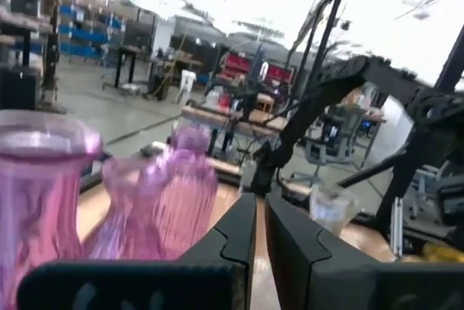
Depth of the pink vase seen at <36, 146> from the viewer? Roughly is fine. Reply in plain English.
I'd estimate 8 cm.
What's the image-vertical offset of the pink vase seen at <36, 146> from the gripper's line in the wrist camera? Roughly is fine. Reply in plain English.
Moving 3 cm up aligns it.
If I wanted my jaws lined up with the pink vase seen at <36, 146>, how far would I slide sideways? Roughly is fine. Reply in plain English.
About 7 cm left.
